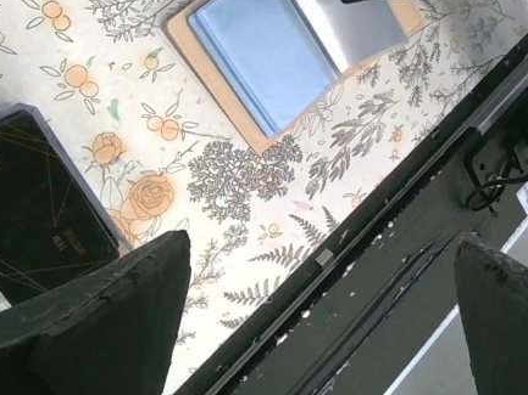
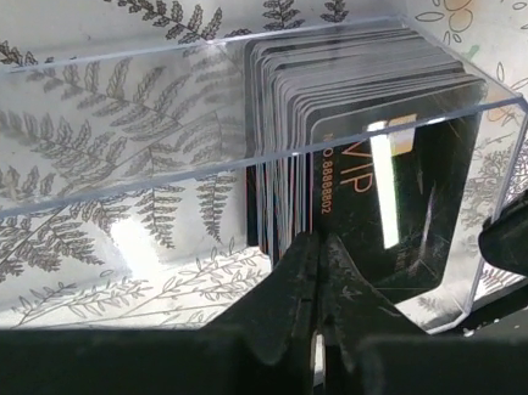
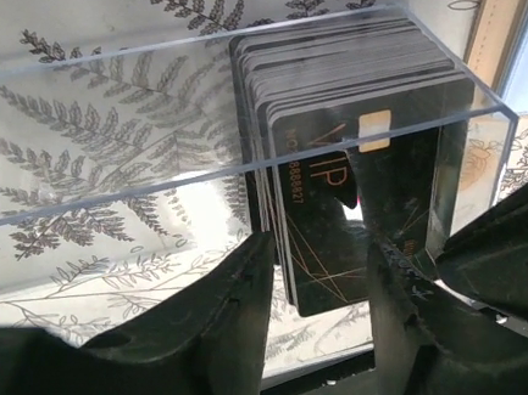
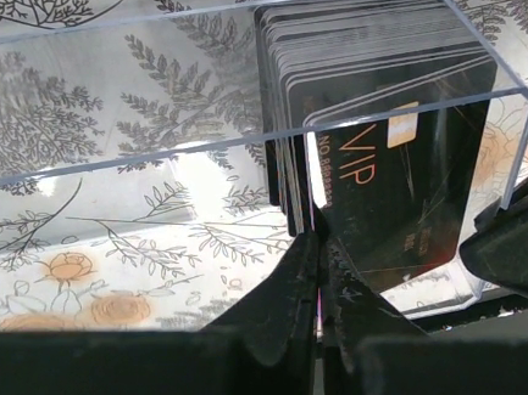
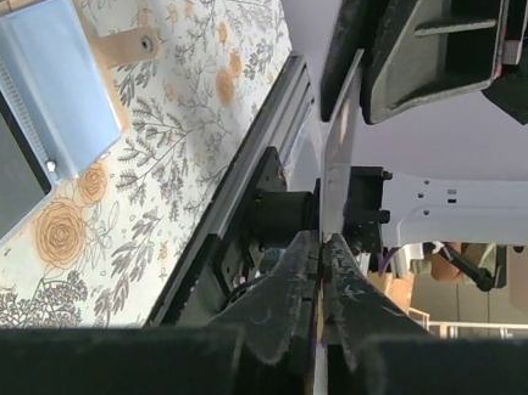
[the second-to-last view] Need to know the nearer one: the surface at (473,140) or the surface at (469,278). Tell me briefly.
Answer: Looks like the surface at (473,140).
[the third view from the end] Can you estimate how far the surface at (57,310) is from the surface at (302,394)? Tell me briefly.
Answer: approx 16.5 centimetres
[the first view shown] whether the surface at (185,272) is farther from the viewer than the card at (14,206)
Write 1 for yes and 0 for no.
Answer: 0
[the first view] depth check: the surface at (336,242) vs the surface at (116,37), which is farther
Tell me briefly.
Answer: Farther: the surface at (336,242)
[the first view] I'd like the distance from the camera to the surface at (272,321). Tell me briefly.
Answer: 39.5 centimetres.
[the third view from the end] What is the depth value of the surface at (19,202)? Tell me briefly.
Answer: The depth is 18.6 centimetres.
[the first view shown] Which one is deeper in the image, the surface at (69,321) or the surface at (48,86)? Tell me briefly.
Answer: That would be the surface at (48,86).
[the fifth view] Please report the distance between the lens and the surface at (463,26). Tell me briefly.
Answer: It's roughly 17.0 centimetres from the lens.
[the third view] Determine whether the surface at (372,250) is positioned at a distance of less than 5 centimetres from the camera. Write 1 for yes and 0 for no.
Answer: 0
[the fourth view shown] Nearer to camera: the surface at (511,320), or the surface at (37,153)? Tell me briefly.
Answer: The surface at (37,153), I think.
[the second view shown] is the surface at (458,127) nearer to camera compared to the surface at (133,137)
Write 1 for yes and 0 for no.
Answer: 1
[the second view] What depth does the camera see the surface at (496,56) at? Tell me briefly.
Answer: 19.3 centimetres from the camera.
